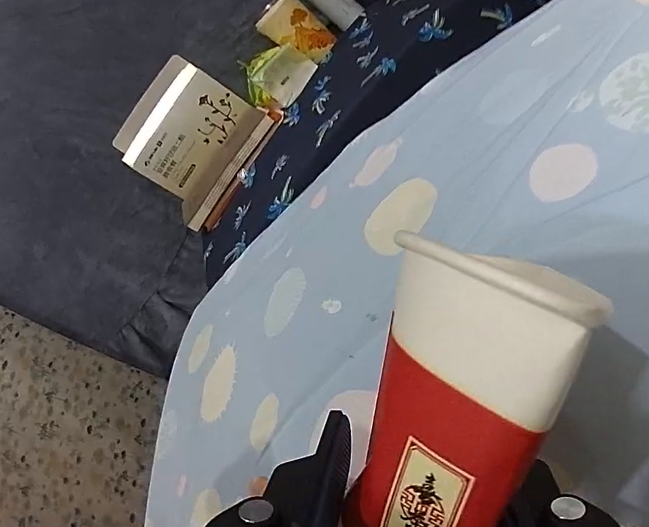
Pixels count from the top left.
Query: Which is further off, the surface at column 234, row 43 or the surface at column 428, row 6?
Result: the surface at column 234, row 43
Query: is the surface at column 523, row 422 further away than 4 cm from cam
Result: yes
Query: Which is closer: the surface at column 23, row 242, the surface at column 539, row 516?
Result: the surface at column 539, row 516
